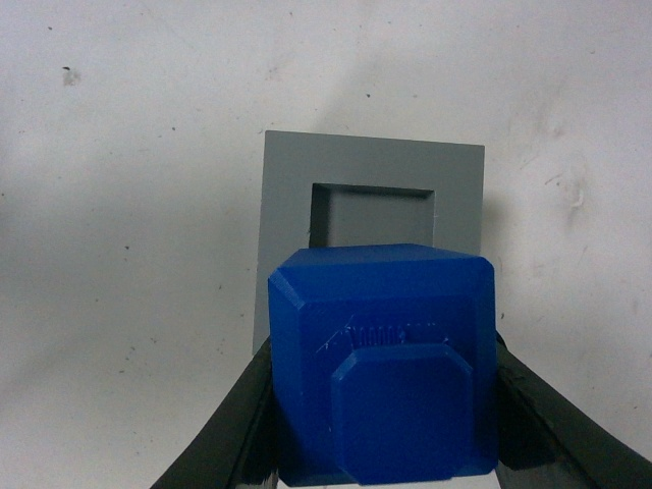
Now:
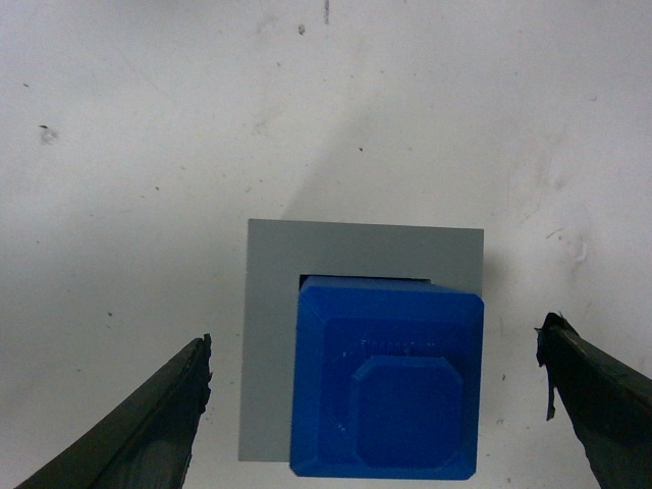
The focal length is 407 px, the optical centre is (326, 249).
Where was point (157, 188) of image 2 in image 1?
[174, 129]
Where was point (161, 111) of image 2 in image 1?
[179, 55]
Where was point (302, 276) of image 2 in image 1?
[314, 185]
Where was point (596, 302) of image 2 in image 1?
[592, 245]
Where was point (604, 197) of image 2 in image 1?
[601, 145]
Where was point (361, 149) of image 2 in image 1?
[368, 95]
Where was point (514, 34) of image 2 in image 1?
out of view
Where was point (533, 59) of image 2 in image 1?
[534, 13]
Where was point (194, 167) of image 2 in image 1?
[209, 109]
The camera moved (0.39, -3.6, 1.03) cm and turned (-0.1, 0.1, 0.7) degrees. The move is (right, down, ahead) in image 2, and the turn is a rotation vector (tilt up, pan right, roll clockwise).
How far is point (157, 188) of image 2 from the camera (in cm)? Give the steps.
Match in image 1: (174, 129)
Lens distortion: small
Corrected for the turn = (174, 129) rotated by (0.1, -0.1, -0.7) degrees = (172, 130)
Disparity in y = 130 − 188 = -58 px
Pixels from centre = 130 − 249 = -119 px
Depth = (focal length × move down − pixels from centre × move ahead) / disparity = (407 × (-3.6) − (-119) × 1.03) / (-58) = (-1465.2 − (-122.57)) / (-58) = -1342.63 / (-58) = 23.1 cm
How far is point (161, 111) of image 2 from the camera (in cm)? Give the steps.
Match in image 1: (179, 55)
Lens distortion: small
Corrected for the turn = (179, 55) rotated by (0.1, -0.1, -0.7) degrees = (176, 56)
Disparity in y = 56 − 111 = -55 px
Pixels from centre = 56 − 249 = -193 px
Depth = (focal length × move down − pixels from centre × move ahead) / disparity = (407 × (-3.6) − (-193) × 1.03) / (-55) = (-1465.2 − (-198.79)) / (-55) = -1266.41 / (-55) = 23.0 cm
